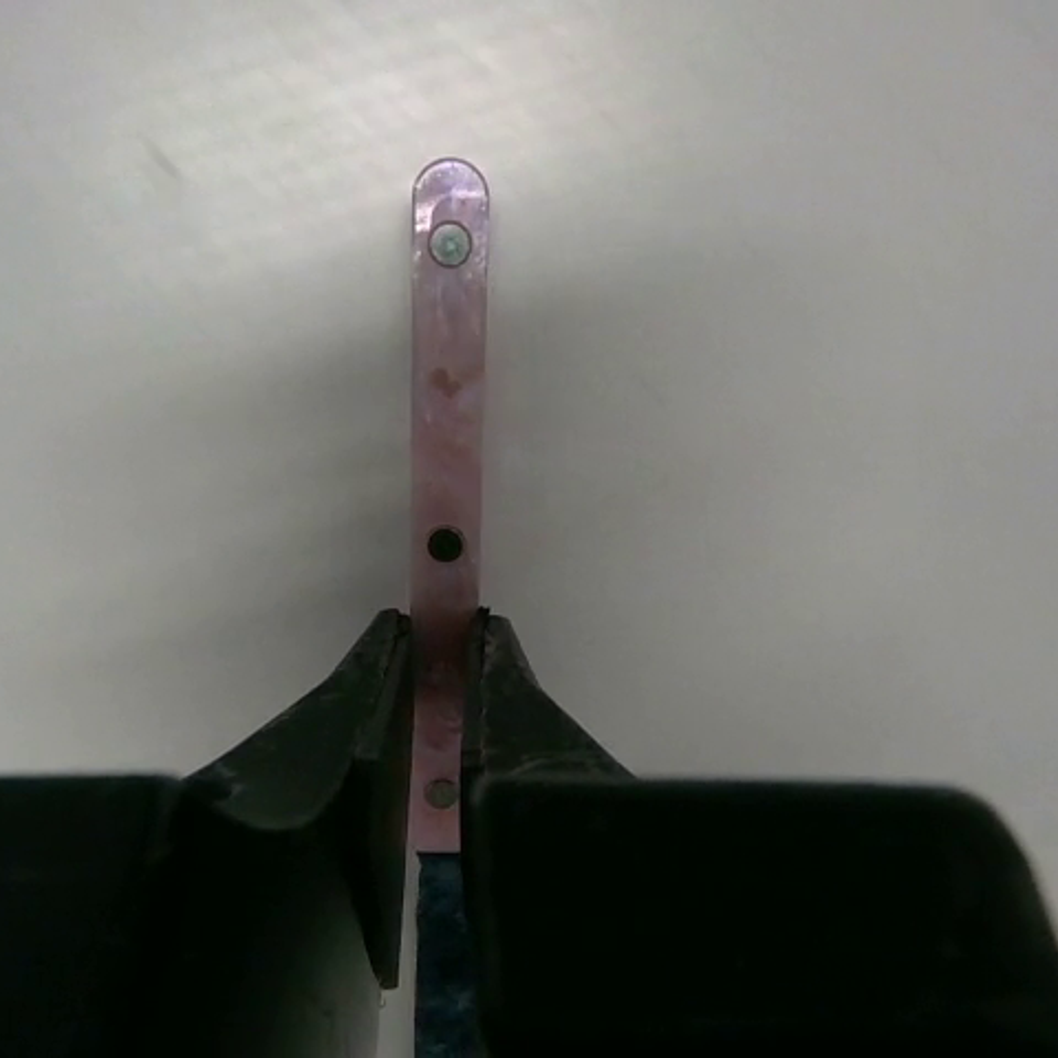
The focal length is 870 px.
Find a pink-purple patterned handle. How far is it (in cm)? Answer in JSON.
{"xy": [452, 192], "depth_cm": 13.4}
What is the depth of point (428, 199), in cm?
13.4
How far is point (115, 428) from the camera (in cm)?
14.9
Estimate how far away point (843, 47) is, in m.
0.139
